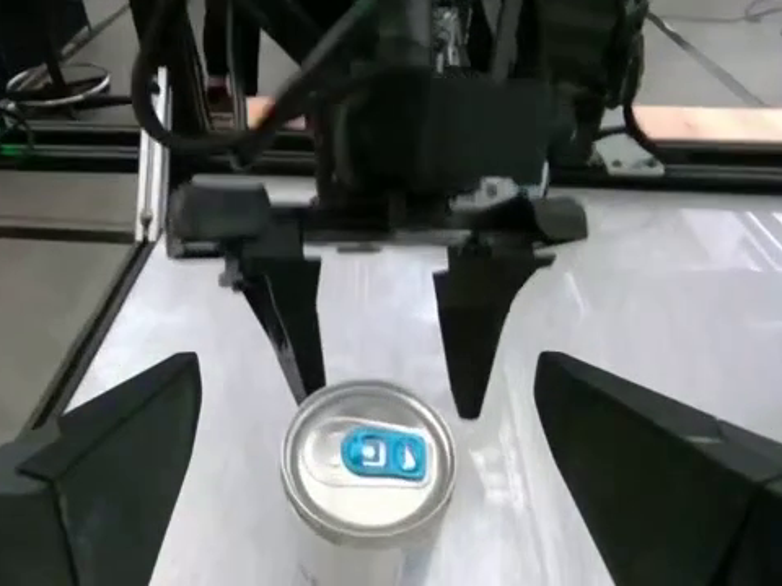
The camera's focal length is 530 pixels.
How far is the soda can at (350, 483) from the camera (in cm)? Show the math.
Actual span ≈ 5.0 cm
Endpoints: (284, 483), (453, 483)
Span in the image = 453 - 284 = 169 px
Depth = focal length · actual span / span in the image = 530 · 5.0 / 169 = 15.7 cm
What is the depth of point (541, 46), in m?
0.429
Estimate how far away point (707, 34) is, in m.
2.964
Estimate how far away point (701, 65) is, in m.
2.641
